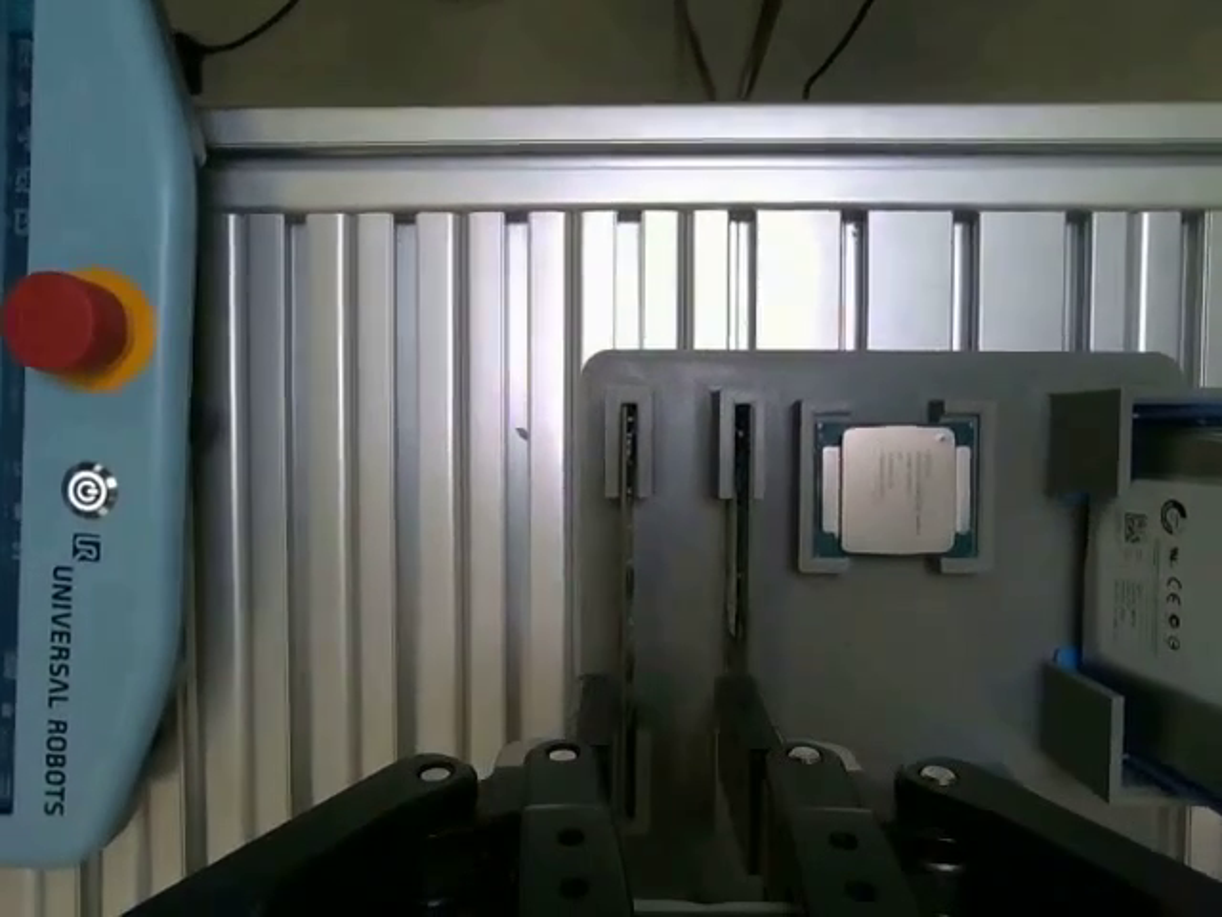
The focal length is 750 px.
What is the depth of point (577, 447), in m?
0.269
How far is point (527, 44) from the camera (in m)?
1.076
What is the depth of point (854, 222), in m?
0.269
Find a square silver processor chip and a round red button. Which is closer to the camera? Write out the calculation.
Square silver processor chip: at (898, 469), depth ≈ 24.6 cm
Round red button: at (62, 323), depth ≈ 20.9 cm
Compare the depths: 20.9 < 24.6
Closer to the camera: round red button
